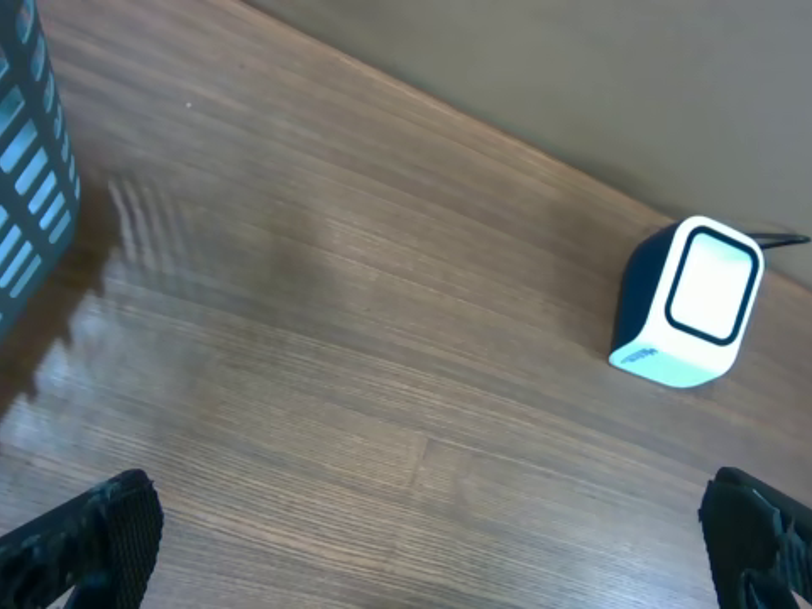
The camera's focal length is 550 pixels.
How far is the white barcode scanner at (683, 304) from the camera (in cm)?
44.9
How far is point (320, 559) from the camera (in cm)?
35.8
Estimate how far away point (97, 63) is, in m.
0.403
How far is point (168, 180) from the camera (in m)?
0.396
